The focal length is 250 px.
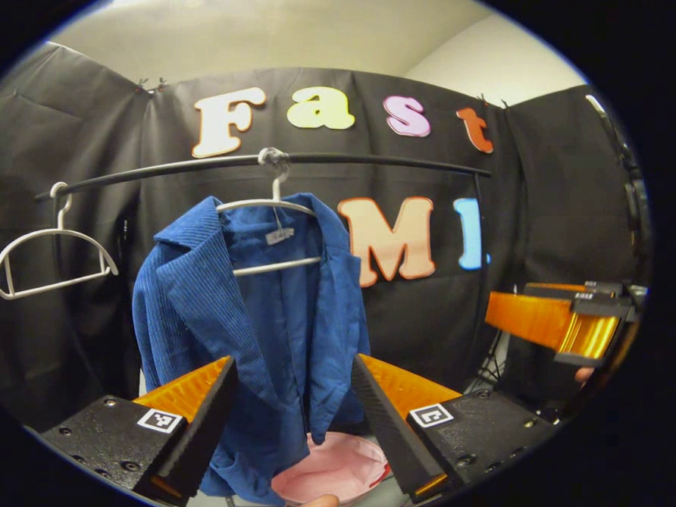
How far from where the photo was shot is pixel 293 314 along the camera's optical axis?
0.350 metres

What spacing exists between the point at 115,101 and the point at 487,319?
1.671 metres

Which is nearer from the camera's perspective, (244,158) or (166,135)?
(244,158)

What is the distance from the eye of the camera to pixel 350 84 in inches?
28.03

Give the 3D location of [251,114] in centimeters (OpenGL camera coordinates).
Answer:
(-27.0, 54.7, -66.0)

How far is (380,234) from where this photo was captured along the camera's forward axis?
0.720 metres

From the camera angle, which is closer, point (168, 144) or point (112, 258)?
point (112, 258)

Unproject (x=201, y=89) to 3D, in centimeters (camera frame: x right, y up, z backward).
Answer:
(-49.1, 74.5, -62.6)

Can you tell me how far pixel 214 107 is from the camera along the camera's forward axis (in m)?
0.636

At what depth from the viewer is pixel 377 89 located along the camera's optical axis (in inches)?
28.57

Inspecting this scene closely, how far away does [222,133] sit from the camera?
0.645m

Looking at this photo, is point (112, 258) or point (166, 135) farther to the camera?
point (166, 135)

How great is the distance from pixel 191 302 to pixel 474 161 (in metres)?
1.012

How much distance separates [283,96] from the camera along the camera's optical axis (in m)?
0.680

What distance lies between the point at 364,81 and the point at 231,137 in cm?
58.0

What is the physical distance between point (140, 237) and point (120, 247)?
0.261 feet

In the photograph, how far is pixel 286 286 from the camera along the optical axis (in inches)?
13.46

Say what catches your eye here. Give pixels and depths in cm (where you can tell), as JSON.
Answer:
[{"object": "pink laundry hamper", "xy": [336, 470]}, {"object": "black rail", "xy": [382, 160], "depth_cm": 36.4}, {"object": "empty white hanger", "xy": [48, 261]}, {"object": "blue corduroy jacket", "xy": [261, 314], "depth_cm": 31.5}]
